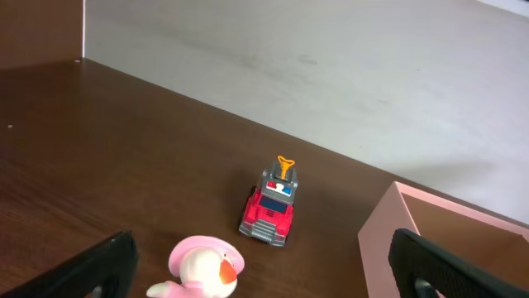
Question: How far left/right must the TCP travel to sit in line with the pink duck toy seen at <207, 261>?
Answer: 4.7 centimeters left

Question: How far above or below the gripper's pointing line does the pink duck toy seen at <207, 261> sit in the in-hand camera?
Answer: 10.8 centimeters down

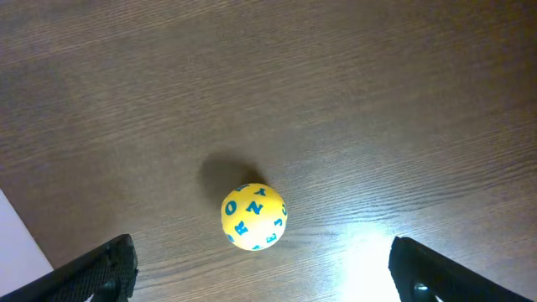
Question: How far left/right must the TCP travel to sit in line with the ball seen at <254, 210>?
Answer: 1.1 centimeters left

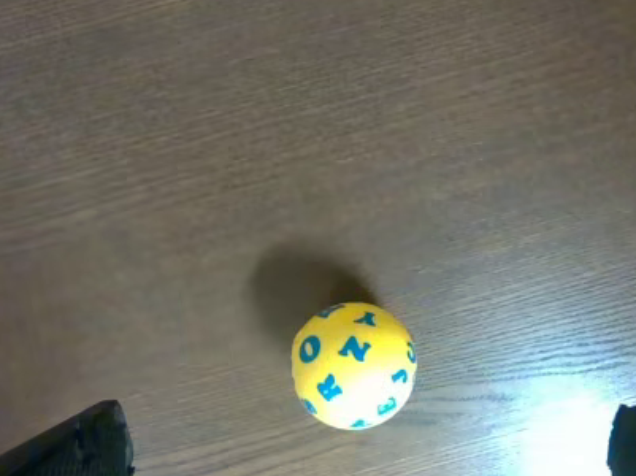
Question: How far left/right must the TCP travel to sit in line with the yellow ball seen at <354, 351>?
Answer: 1.1 centimeters left

